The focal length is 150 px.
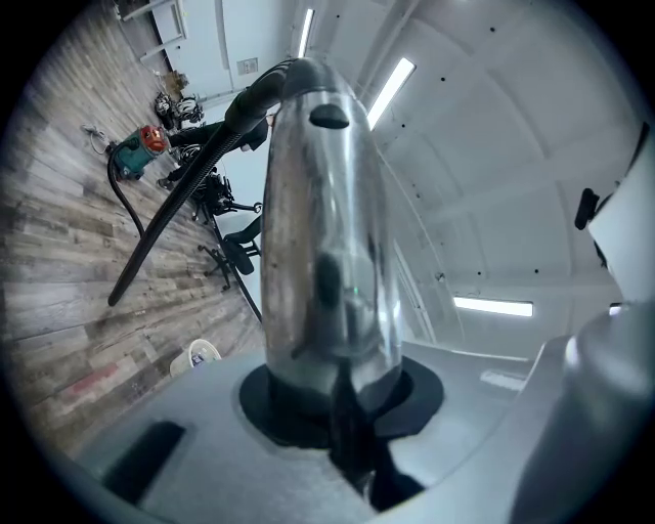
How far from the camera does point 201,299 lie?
49.26 inches

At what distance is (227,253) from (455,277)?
13.651 ft

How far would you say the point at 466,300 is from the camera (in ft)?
6.171

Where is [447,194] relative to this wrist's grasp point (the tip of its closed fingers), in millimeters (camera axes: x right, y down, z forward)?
(2018, -1189, 2149)

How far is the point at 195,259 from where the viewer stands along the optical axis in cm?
147.3

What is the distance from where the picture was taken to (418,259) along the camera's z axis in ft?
10.344

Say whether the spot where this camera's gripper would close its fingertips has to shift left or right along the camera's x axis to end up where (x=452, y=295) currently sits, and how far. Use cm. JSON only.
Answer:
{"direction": "right", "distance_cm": 195.1}

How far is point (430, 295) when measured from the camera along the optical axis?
126.86 inches

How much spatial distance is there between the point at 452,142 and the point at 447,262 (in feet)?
7.515

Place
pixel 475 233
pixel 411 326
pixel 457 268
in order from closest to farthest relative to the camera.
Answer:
1. pixel 475 233
2. pixel 457 268
3. pixel 411 326

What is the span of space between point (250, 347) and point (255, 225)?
5.194 feet

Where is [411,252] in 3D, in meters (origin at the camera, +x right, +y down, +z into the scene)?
(1.737, -0.154, 3.196)

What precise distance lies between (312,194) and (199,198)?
9.848ft

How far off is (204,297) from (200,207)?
5.247ft

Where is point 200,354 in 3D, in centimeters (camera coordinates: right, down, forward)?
(-75.1, 54.2, 63.8)

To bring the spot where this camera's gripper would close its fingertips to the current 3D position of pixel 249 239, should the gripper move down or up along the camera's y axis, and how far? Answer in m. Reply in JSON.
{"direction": "up", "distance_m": 0.326}

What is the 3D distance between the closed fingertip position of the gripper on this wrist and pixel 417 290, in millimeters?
3184

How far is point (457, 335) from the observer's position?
2.646 metres

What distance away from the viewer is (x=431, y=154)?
2.079 meters

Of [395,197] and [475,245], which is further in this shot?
[395,197]

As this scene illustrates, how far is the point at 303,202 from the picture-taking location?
2.53 inches

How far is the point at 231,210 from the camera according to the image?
2.174m

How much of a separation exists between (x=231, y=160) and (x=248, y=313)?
3.018m

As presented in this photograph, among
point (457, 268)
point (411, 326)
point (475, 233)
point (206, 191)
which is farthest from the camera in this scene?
point (411, 326)

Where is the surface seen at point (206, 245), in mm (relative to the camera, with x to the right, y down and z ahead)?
(-1846, -207, 1903)

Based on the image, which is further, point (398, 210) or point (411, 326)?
point (411, 326)
